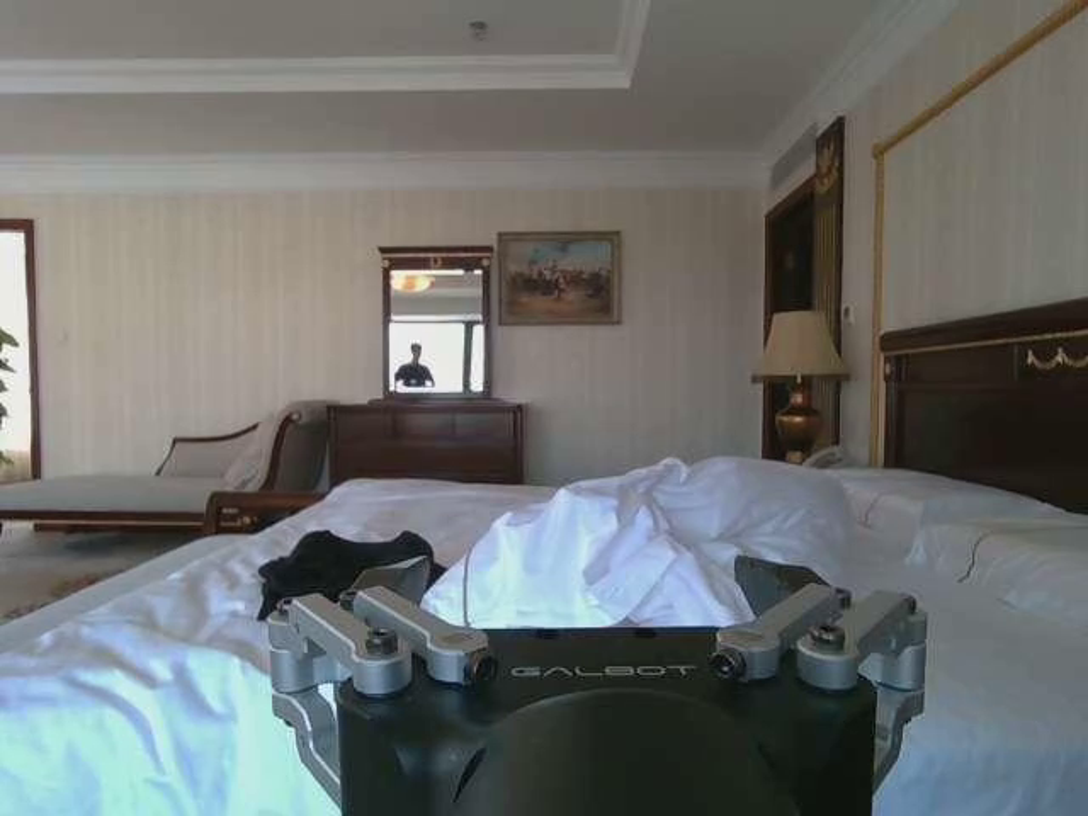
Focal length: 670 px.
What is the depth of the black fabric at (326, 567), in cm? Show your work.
True size ≈ 27.4 cm
Edge pixels: (263, 581), (428, 545)
Size in the image = √((428 − 263)² + (581 − 545)²) = 169 px
Depth = focal length × true size ÷ size in the image = 670 × 27.4 ÷ 169 = 108.6 cm
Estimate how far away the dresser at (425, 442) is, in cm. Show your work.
True size ≈ 112.3 cm
Edge pixels: (330, 442), (521, 442)
Size in the image = 521 − 330 = 191 px
Depth = focal length × true size ÷ size in the image = 670 × 112.3 ÷ 191 = 393.9 cm
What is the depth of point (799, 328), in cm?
299.5
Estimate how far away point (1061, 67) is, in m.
1.790
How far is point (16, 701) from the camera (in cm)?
80.3
